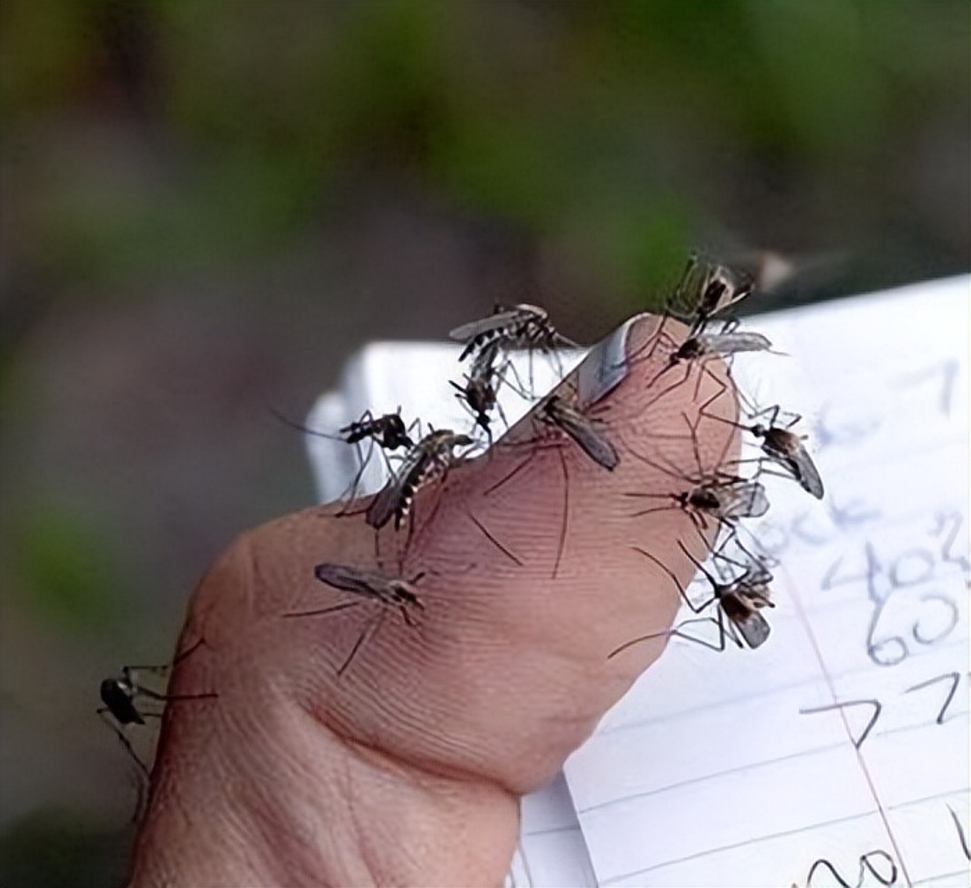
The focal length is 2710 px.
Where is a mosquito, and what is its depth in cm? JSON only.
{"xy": [727, 604], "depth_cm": 21.8}
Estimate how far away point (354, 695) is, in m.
0.202
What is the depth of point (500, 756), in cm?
20.4
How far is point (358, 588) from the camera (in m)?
0.202
